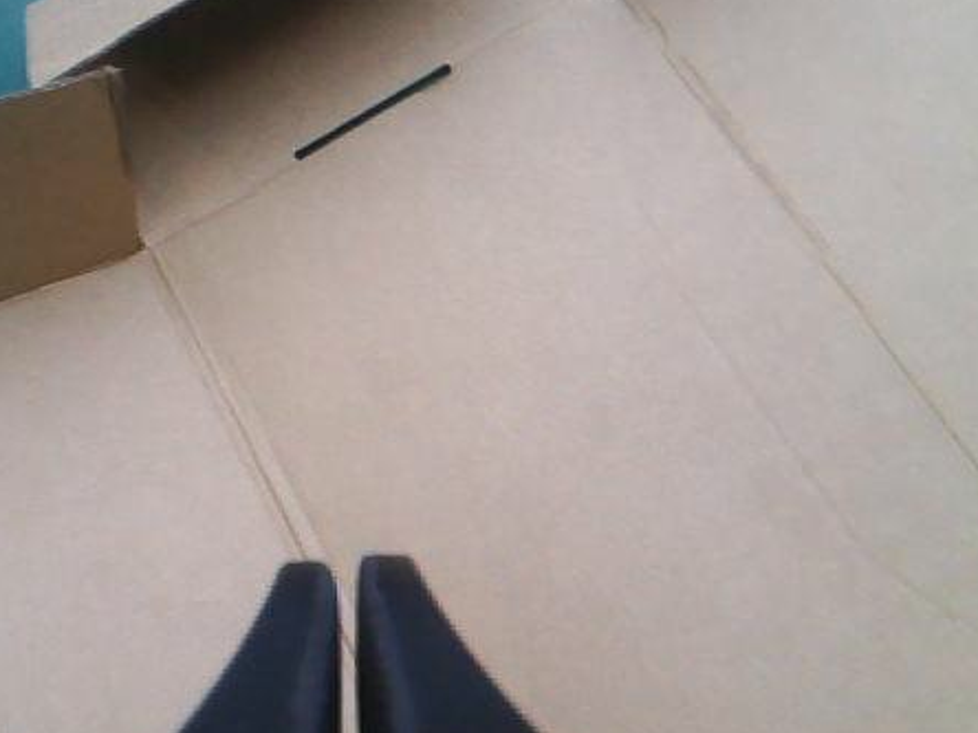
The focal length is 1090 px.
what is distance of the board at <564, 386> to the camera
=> About 33.5cm
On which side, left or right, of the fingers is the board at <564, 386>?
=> Right
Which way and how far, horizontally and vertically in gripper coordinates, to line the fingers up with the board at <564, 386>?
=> Right: 7.1cm / down: 5.6cm
